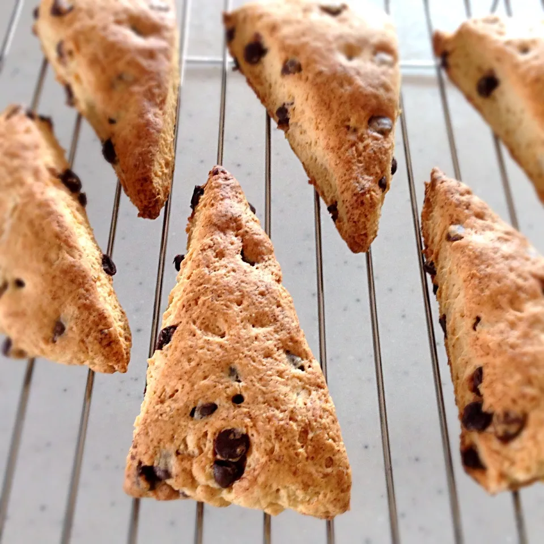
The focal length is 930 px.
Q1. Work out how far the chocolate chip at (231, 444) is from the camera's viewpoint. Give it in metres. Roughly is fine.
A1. Roughly 0.23 m from the viewpoint.

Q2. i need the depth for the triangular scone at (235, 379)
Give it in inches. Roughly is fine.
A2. The camera is 9 in from the triangular scone at (235, 379).

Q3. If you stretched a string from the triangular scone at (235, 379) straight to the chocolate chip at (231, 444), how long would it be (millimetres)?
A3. Somewhere around 17 mm.

